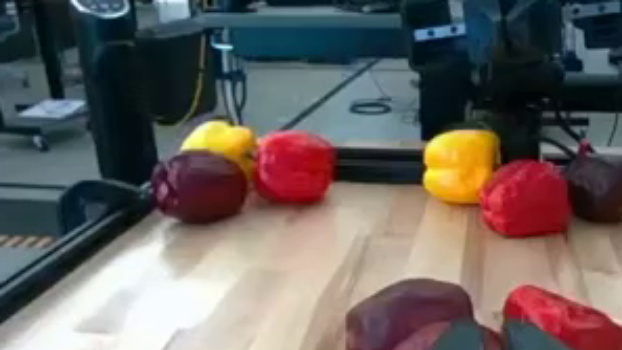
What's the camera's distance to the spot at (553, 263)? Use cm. 53.8 centimeters
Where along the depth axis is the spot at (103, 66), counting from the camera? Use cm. 149.0 centimeters
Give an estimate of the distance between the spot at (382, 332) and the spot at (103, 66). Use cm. 124.0 centimeters
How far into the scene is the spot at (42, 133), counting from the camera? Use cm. 372.0 centimeters
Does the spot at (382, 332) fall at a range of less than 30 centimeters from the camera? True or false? false
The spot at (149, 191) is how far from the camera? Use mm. 706 millimeters
